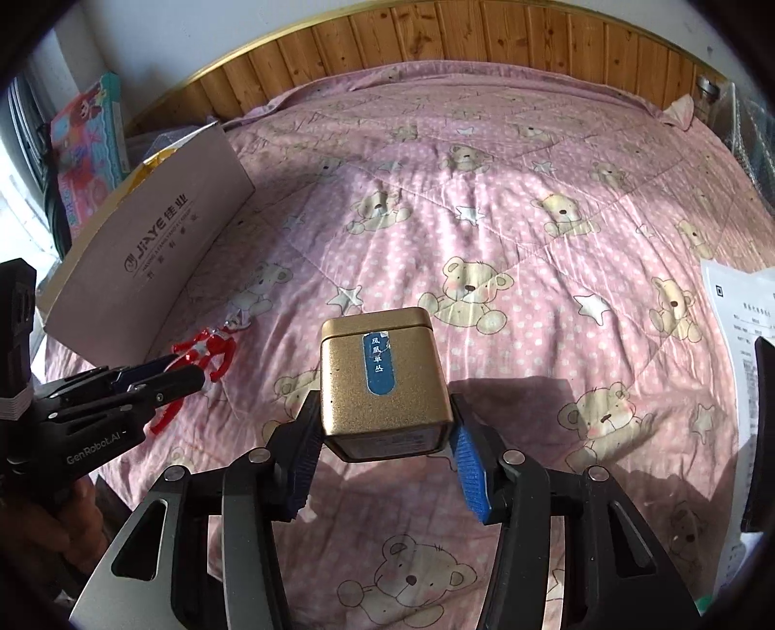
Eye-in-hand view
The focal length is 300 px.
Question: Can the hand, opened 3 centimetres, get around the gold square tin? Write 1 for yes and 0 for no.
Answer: 0

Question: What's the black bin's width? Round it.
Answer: can't see any black bin

